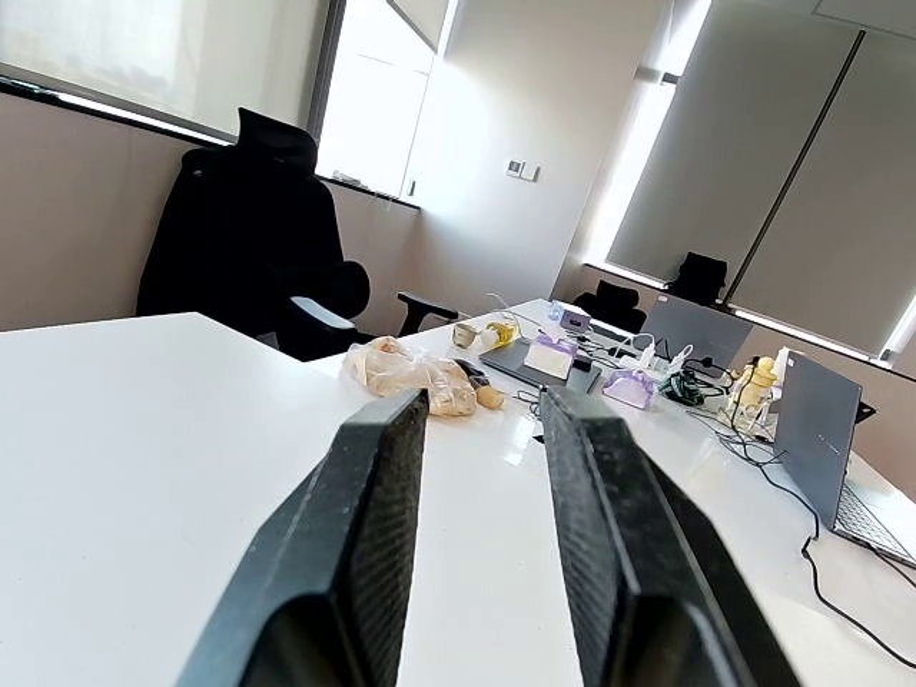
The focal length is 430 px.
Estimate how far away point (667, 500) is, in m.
0.061
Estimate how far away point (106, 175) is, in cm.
103.5
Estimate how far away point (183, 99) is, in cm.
125.3
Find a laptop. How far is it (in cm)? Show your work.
Location: (816, 425)
Opposite edges: (789, 355), (875, 548)
Span in the image = √((875 − 789)² + (548 − 355)²) = 211 px
Actual span ≈ 40.4 cm
Depth = focal length × actual span ÷ span in the image = 430 × 40.4 ÷ 211 = 82.3 cm
